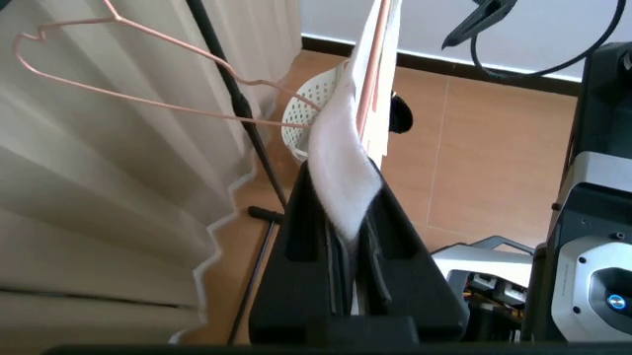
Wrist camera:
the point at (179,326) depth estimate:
1.05 m
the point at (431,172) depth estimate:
1.43 m
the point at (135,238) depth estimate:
0.84 m
